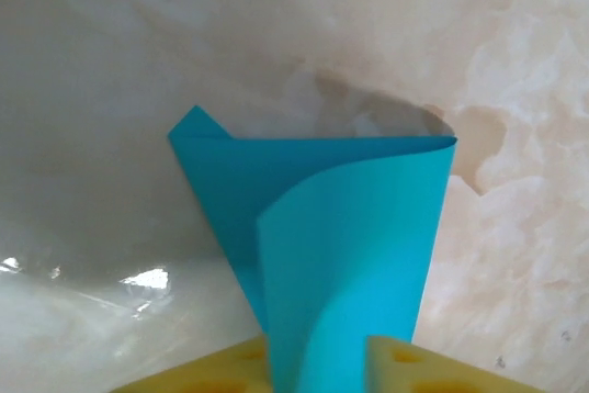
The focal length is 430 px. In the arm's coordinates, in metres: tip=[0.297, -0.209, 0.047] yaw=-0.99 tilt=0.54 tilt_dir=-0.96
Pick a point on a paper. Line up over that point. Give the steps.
Paper: at (324, 225)
Spot straight below the gripper: (270, 279)
Gap right in the image ~ 0.010 m
Gap up in the image ~ 0.020 m
Image right, in the arm's axes = (cos(yaw), sin(yaw)) = (cos(-0.99), sin(-0.99)) = (0.549, -0.836)
Image up, in the arm's axes = (-sin(yaw), cos(yaw)) = (0.836, 0.549)
Move = gap right * image right + gap up * image up = 0.010 * (0.549, -0.836) + 0.020 * (0.836, 0.549) = (0.022, 0.003) m
New position = tip + move = (0.297, -0.209) + (0.022, 0.003) = (0.319, -0.206) m
Distance to move = sqrt(0.022**2 + 0.003**2) = 0.022 m
Lined up to begin with (within 0.02 m)? 0.022 >= 0.02, so no
